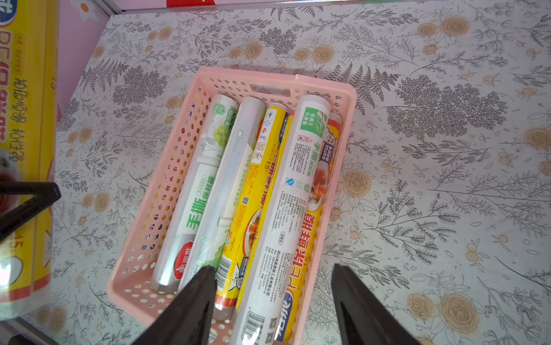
When you look at this photo, can you tell me which of the two, the spot at pixel x=319, y=52 or the spot at pixel x=418, y=128, is positioned farther away from the camera that took it? Format: JSON -> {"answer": "spot at pixel x=319, y=52"}
How far does the camera sit from the spot at pixel x=445, y=12? Give it in cm. Format: JSON -> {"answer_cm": 34.0}
I need the actual distance from the spot at pixel x=445, y=12 to the spot at pixel x=404, y=55, not the on-screen one. Give it in cm. Format: JSON -> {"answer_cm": 10.5}
Find the distance between the spot at pixel x=253, y=279 and the camera. Give it in cm. Format: JSON -> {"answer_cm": 23.1}
Distance from camera to the spot at pixel x=449, y=38: does it exceed 50 centimeters? Format: JSON -> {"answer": false}
Which object lies further away from the lens, the spot at pixel x=404, y=55 or the spot at pixel x=391, y=198? Format: JSON -> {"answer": "spot at pixel x=404, y=55"}
